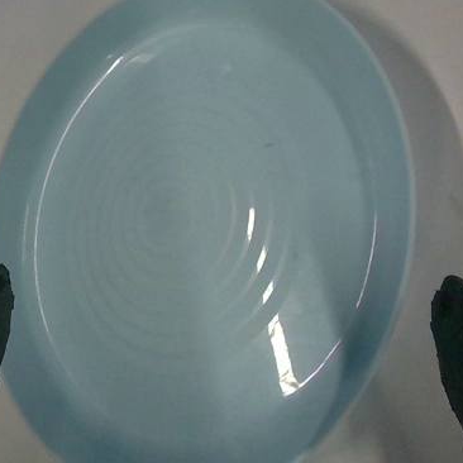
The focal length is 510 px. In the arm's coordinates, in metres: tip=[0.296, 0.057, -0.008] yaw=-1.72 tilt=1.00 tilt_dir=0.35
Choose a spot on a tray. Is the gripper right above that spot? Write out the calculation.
Tray: pixel (205, 197)
Spot straight below the gripper: (335, 300)
Error right in the picture ≈ -0.045 m
Error up in the picture ≈ 0.038 m
Picture right, in the arm's axes = (cos(yaw), sin(yaw)) = (cos(-1.72), sin(-1.72)) = (-0.149, -0.989)
Picture up, in the arm's axes = (-sin(yaw), cos(yaw)) = (0.989, -0.149)
Move = error right × picture right + error up × picture up = -0.045 × (-0.149, -0.989) + 0.038 × (0.989, -0.149) = (0.044, 0.039) m
New position = tip + move = (0.296, 0.057) + (0.044, 0.039) = (0.340, 0.096) m
Length of the move = √(0.044² + 0.039²) = 0.059 m
Lined up (within 0.02 m)? 0.059 ≥ 0.02, so no
